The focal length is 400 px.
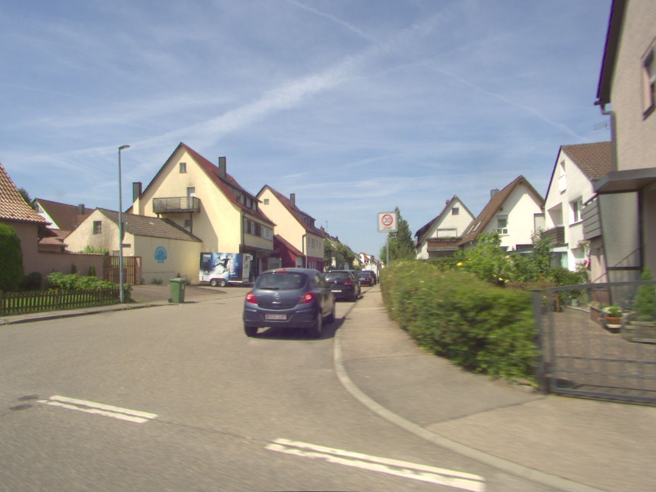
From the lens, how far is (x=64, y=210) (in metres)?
58.6

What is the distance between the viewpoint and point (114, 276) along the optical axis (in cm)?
2408

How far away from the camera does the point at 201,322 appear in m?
11.1

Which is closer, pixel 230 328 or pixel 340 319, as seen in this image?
pixel 230 328

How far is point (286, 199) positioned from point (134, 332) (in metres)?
49.5

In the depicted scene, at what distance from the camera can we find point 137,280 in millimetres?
25835

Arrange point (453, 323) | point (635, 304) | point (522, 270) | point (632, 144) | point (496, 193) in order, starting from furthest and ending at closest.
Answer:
point (496, 193), point (522, 270), point (632, 144), point (635, 304), point (453, 323)

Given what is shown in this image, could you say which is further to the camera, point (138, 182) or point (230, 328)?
point (138, 182)

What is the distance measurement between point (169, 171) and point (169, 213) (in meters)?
3.65

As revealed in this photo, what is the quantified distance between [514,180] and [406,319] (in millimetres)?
34202

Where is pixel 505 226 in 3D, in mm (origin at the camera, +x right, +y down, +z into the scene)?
(15499, -1591, 36147)

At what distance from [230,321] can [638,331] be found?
9.23 meters

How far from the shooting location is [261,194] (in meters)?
51.3

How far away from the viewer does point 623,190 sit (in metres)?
9.06

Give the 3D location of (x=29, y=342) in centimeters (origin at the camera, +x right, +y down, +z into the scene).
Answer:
(-607, 189, 786)

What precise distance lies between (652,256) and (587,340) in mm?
2755

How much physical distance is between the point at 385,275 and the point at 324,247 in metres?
59.5

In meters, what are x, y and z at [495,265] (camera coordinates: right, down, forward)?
(3.93, 0.43, 9.69)

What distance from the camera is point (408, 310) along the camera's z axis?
7.19m

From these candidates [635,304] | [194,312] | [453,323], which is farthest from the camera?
[194,312]

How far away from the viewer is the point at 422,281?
6.68 m

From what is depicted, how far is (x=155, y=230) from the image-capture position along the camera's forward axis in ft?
99.8

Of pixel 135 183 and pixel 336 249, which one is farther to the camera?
pixel 336 249
